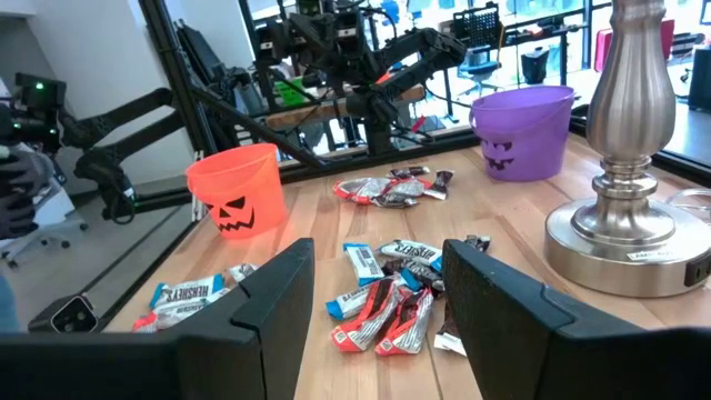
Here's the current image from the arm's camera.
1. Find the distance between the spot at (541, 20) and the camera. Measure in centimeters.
About 365.8 centimeters from the camera.
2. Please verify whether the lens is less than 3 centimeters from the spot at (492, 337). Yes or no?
No
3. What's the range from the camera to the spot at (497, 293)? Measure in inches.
It's 2.9 inches away.
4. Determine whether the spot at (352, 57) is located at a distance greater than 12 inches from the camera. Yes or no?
Yes
